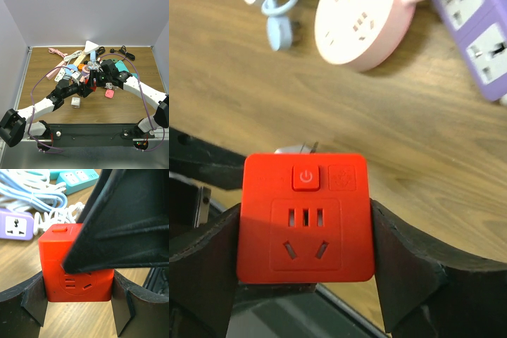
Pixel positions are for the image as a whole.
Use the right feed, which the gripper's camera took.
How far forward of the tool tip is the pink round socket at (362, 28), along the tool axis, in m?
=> 0.165
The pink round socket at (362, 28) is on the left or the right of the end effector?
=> right
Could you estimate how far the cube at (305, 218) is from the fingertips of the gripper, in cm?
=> 2.1
